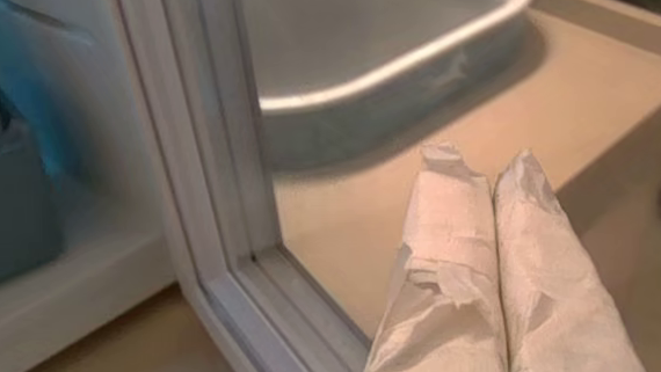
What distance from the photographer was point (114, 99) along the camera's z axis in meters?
0.375

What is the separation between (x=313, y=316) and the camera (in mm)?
368

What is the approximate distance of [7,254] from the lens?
1.305 ft

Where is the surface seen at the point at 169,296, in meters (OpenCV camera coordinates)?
(-0.096, 0.067, 0.467)

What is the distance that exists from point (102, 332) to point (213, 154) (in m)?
0.164

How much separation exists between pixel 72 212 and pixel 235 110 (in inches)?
6.45

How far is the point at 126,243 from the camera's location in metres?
0.428

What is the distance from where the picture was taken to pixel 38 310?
0.402m

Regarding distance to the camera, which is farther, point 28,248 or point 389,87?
point 389,87

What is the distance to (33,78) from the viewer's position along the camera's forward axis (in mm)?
421

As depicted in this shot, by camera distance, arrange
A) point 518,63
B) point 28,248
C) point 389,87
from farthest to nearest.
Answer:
point 518,63
point 389,87
point 28,248

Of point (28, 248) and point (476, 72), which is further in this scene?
point (476, 72)

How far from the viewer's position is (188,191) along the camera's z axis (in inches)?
14.22

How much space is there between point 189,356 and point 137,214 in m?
0.084

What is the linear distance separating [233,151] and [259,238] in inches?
2.18

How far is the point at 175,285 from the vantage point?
0.473 metres

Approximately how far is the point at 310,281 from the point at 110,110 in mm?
126

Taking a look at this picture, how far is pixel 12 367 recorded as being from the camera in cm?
40.4

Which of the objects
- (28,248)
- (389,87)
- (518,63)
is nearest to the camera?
(28,248)

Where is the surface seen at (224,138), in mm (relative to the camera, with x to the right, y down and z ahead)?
(-45, -20, 335)

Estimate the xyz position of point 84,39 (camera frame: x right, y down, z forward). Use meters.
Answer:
(-0.111, -0.066, 0.366)

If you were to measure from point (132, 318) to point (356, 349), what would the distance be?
16.0 cm
